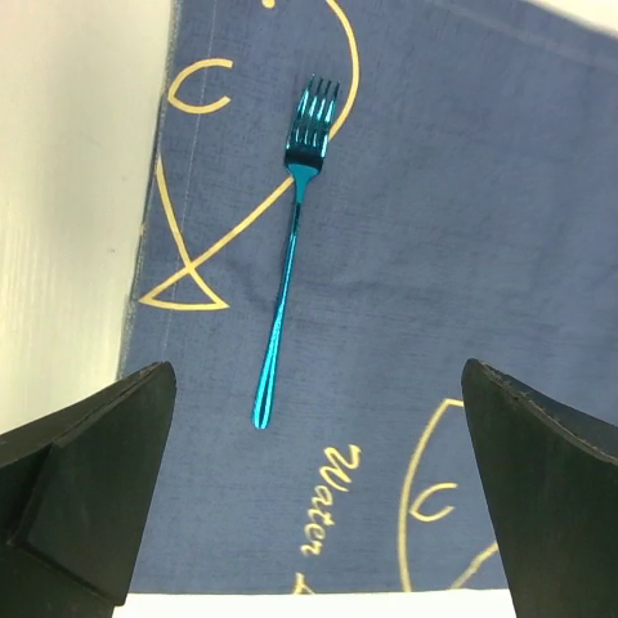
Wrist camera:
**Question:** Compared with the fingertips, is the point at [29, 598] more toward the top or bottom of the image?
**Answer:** bottom

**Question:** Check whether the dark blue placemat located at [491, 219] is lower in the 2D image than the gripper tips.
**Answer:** no

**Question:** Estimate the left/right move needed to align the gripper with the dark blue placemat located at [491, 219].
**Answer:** right by 119 millimeters

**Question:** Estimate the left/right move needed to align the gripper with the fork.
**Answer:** left by 8 millimeters

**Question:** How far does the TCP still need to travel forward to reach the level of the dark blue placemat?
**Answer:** 187 millimeters

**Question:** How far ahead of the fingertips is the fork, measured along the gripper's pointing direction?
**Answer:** 182 millimeters

